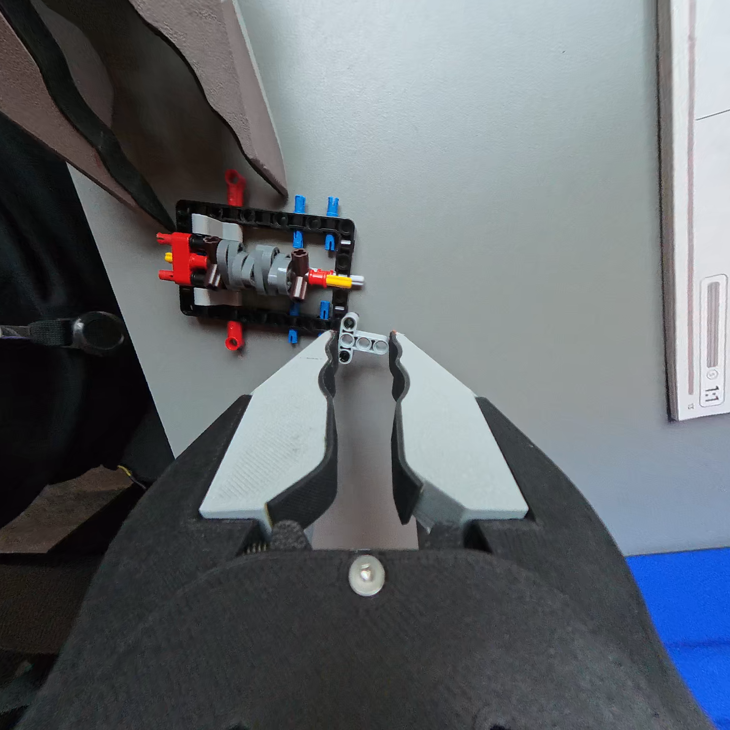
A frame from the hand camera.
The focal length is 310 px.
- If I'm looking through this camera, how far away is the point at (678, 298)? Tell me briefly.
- 14.2 cm or so.
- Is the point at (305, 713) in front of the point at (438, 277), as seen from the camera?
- Yes
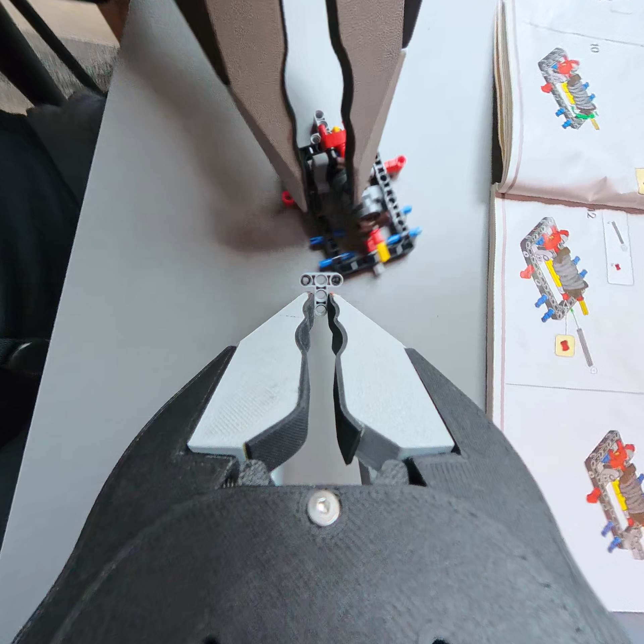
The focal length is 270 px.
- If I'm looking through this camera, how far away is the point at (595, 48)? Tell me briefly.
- 20.1 cm or so.
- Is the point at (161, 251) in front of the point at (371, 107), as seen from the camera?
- No
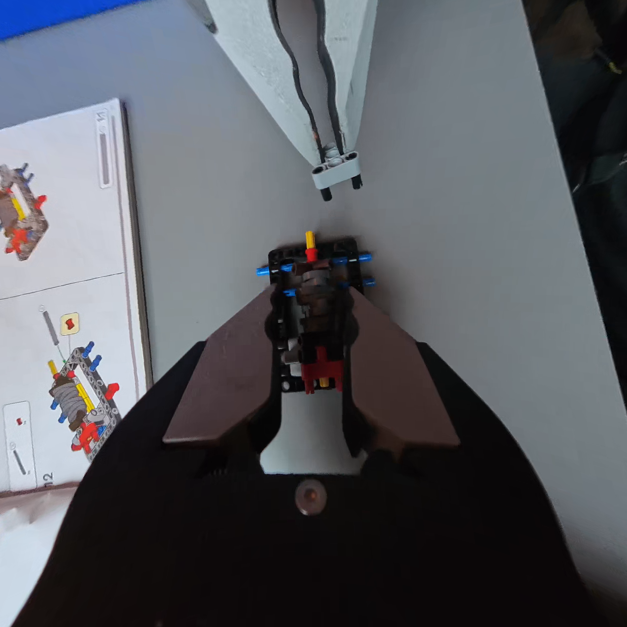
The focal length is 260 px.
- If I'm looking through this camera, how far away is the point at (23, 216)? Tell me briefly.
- 19.1 cm or so.
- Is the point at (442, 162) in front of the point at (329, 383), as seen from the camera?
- No
